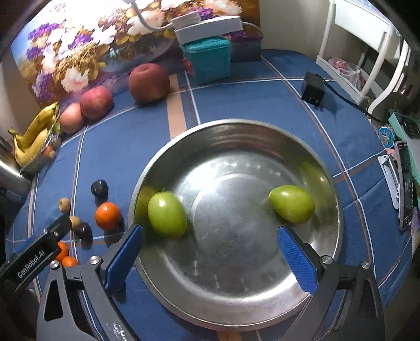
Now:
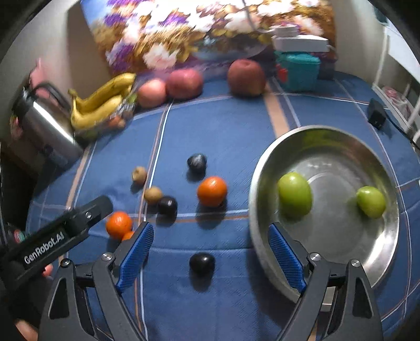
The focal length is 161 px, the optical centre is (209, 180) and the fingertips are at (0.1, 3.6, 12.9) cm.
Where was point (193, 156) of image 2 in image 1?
[94, 183]
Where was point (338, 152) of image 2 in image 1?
[248, 147]
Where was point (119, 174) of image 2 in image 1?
[54, 204]
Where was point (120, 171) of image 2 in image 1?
[55, 201]
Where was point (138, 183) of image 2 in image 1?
[65, 212]
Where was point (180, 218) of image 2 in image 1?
[95, 241]
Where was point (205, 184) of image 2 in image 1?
[99, 212]
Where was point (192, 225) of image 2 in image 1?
[104, 246]
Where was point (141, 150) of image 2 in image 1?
[66, 178]
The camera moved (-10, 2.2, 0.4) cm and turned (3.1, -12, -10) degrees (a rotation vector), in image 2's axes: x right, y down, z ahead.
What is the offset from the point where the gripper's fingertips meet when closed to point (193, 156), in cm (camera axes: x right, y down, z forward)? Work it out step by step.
In image 1: (94, 183)
Lens distortion: too large to triangulate
Depth by eye ≈ 21.7 cm
Right of the camera = (x - centre x) * depth / focal length = (193 - 209) * 21.7 / 161 = -2.2 cm
Down from the camera = (y - centre y) * depth / focal length = (156 - 180) * 21.7 / 161 = -3.2 cm
Offset = (right, down, depth) - fingertips = (-2.2, -3.2, 21.7) - (0.1, 3.6, 12.9) = (-2.3, -6.8, 8.8) cm
Would the fingertips close on that exact spot? no
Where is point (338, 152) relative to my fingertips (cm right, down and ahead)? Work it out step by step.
In image 1: (248, 147)
Lens distortion: too large to triangulate
Depth by eye ≈ 18.3 cm
Right of the camera ≈ 19.5 cm
Down from the camera ≈ -4.1 cm
Offset = (right, down, depth) - fingertips = (19.5, -4.1, 18.3) - (0.1, 3.6, 12.9) = (19.4, -7.7, 5.4) cm
Would the fingertips close on that exact spot? no
